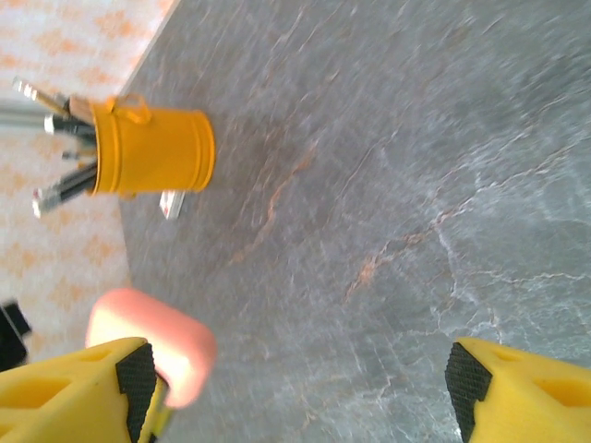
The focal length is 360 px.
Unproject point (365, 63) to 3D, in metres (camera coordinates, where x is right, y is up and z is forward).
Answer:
(0.043, 0.102, 0.237)

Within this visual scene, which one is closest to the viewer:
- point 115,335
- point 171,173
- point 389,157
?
point 115,335

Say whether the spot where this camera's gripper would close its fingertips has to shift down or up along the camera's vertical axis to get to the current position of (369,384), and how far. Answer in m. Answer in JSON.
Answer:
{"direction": "down", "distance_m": 0.084}

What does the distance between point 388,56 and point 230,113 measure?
186mm

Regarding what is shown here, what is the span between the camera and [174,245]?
492 mm

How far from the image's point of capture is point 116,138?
12.70 inches

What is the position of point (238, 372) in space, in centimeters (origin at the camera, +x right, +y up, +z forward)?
(-6.6, -16.9, 39.4)

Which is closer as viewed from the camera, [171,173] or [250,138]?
[250,138]

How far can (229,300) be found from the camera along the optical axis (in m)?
0.394

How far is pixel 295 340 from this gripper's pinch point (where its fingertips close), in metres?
0.233

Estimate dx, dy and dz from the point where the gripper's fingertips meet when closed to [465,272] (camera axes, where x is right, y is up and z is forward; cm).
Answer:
(9.2, 0.5, 10.5)

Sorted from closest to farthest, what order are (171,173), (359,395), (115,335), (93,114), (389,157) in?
(115,335) < (389,157) < (359,395) < (93,114) < (171,173)

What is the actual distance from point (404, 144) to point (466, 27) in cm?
6.8

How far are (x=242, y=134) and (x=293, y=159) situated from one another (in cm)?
7.9

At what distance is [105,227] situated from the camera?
2.355 ft

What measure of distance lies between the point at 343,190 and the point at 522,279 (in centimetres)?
12.4

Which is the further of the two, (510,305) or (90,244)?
(90,244)

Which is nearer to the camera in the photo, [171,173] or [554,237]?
[554,237]

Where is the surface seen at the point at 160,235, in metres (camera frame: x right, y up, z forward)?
(-0.205, -0.026, 0.530)

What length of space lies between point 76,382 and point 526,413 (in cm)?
8.1

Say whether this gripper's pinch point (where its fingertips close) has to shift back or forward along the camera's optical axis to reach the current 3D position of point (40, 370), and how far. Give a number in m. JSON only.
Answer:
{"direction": "back", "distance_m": 0.022}

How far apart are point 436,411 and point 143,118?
1.099ft

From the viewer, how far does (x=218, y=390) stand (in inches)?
17.08

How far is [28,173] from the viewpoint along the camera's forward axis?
65.2 centimetres

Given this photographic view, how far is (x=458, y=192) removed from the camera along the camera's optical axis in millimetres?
198

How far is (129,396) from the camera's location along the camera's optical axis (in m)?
0.081

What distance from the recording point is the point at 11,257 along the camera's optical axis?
0.613 meters
